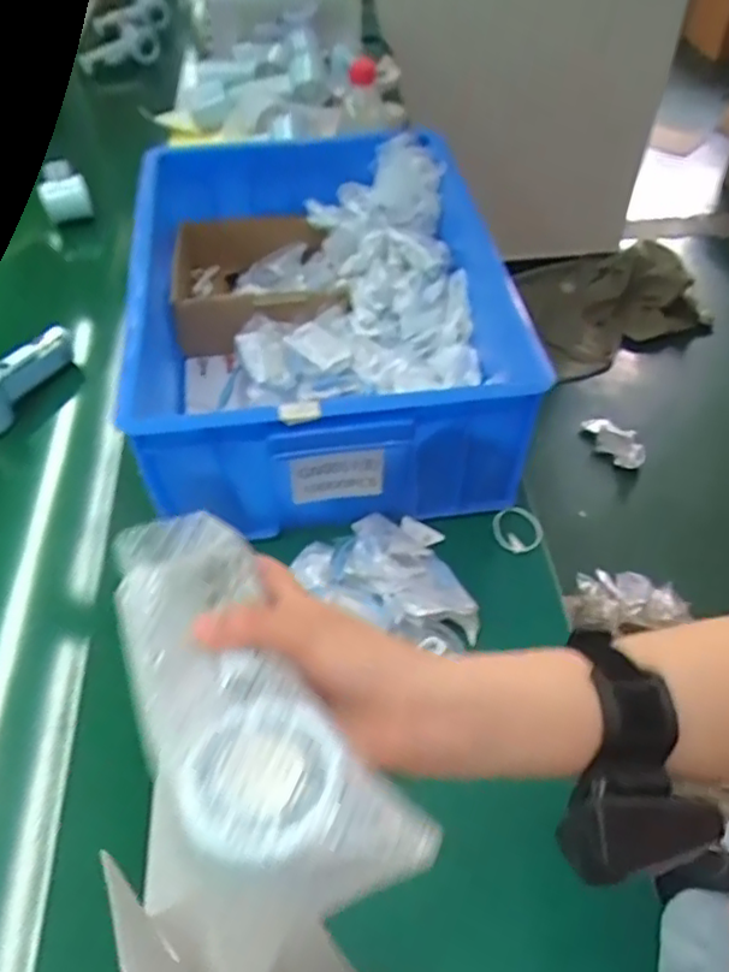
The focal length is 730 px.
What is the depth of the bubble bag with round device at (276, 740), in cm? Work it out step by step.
Edges: (114, 539), (358, 899)
Actual size ≈ 17.2 cm
Size in the image = √((358 - 114)² + (899 - 539)²) = 435 px
Distance = focal length · actual size / size in the image = 730 · 17.2 / 435 = 28.9 cm
